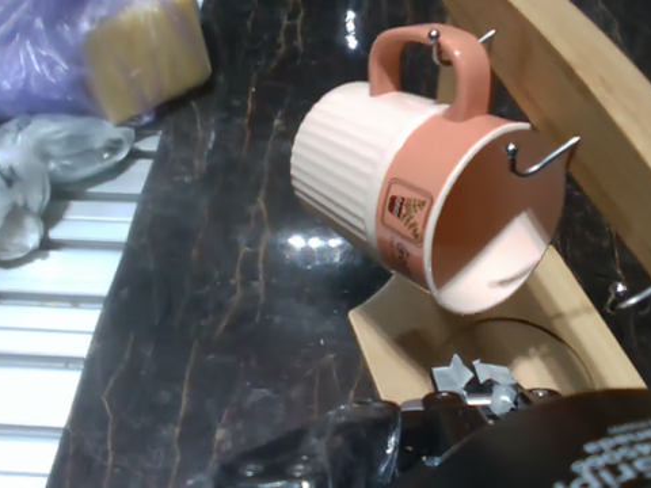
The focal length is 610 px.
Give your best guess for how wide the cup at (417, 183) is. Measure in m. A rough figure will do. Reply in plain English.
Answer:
A gripper closing on the cup at (417, 183) needs an opening of about 0.08 metres.
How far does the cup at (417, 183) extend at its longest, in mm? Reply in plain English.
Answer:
Measured end to end, the cup at (417, 183) is approximately 122 millimetres.
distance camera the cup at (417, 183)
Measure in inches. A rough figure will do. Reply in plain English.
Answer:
The cup at (417, 183) is at a depth of 9 inches.
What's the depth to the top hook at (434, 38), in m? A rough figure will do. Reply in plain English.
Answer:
Looking through the camera, the top hook at (434, 38) is about 0.23 metres away.
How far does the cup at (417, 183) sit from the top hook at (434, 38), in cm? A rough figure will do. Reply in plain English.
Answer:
A string stretched from the top hook at (434, 38) to the cup at (417, 183) would measure 5 centimetres.
